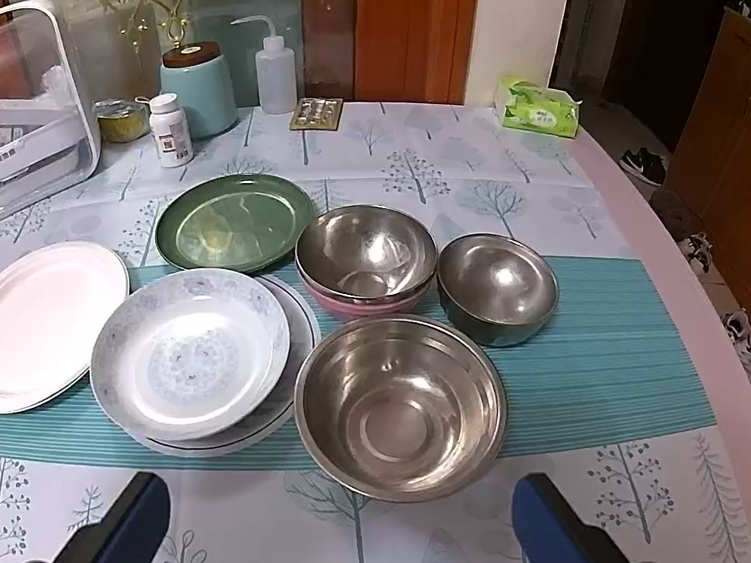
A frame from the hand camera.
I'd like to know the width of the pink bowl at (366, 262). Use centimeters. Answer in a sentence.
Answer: The estimated width of the pink bowl at (366, 262) is 12.0 cm.
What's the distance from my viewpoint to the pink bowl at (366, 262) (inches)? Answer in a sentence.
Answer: From the viewpoint of this photo, the pink bowl at (366, 262) is 16.7 in away.
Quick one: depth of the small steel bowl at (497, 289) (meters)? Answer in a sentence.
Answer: From the lens, the small steel bowl at (497, 289) is about 0.410 m away.
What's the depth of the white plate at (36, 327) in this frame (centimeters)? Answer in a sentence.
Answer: Seen from the camera, the white plate at (36, 327) lies at a depth of 42.7 cm.
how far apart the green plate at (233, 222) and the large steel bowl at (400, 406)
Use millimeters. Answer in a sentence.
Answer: The green plate at (233, 222) and the large steel bowl at (400, 406) sit about 289 mm from each other.
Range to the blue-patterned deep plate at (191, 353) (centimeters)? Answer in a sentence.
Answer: The blue-patterned deep plate at (191, 353) is at a depth of 40.7 cm.
